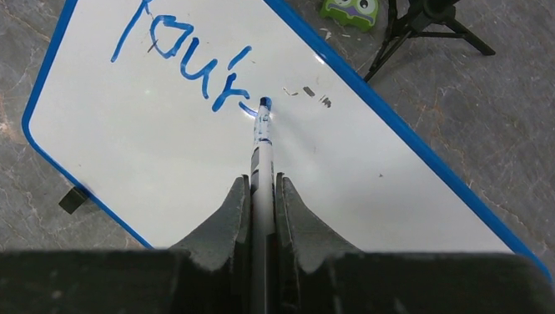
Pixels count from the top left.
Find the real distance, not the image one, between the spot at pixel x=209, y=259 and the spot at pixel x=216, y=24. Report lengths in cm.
about 13.6 cm
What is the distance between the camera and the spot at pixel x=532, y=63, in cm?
about 37.3 cm
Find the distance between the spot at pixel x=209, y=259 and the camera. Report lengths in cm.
about 6.8 cm
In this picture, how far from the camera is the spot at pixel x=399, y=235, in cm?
about 20.3 cm
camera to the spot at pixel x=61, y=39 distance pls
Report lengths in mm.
about 208 mm
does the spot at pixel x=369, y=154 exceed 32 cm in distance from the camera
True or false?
false
